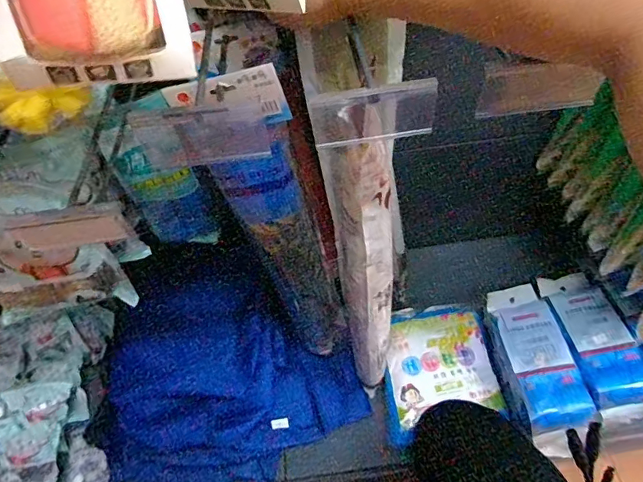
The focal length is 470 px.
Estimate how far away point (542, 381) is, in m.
0.70
